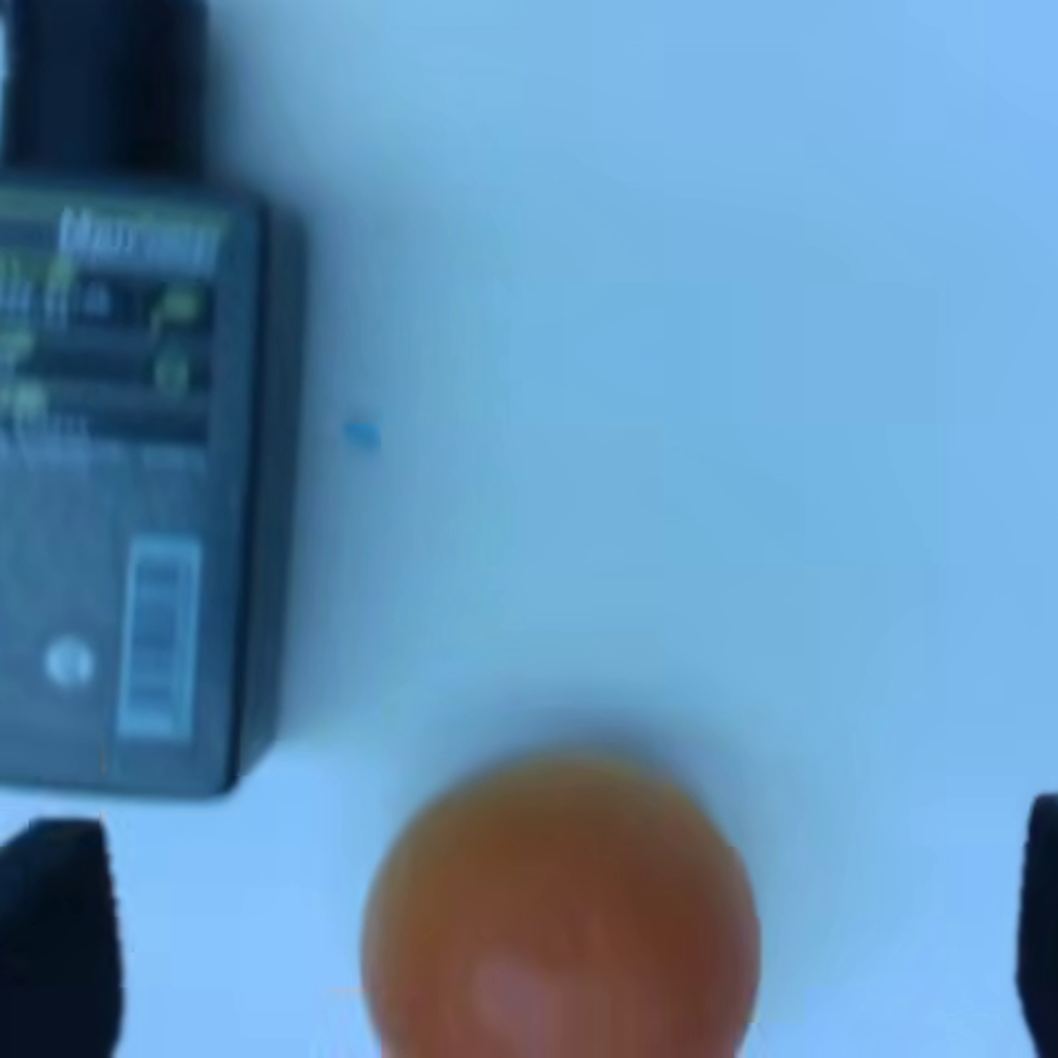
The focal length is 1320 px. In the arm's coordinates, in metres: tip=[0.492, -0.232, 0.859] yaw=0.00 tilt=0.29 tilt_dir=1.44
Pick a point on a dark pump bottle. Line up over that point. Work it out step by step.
Dark pump bottle: at (65, 527)
Spot straight below the gripper: (517, 635)
Offset right in the picture: about -0.071 m
Offset up in the picture: about 0.024 m
Picture right, in the arm's axes = (cos(yaw), sin(yaw)) = (cos(0.00), sin(0.00)) = (1.000, 0.000)
Picture up, in the arm's axes = (-sin(yaw), cos(yaw)) = (0.000, 1.000)
Move = offset right * picture right + offset up * picture up = -0.071 * (1.000, 0.000) + 0.024 * (0.000, 1.000) = (-0.071, 0.024) m
Goal = tip + move = (0.492, -0.232) + (-0.071, 0.024) = (0.421, -0.208) m
Distance to move = sqrt((-0.071)^2 + 0.024^2) = 0.075 m
Lined up before moving (within 0.02 m)? 0.075 >= 0.02, so no
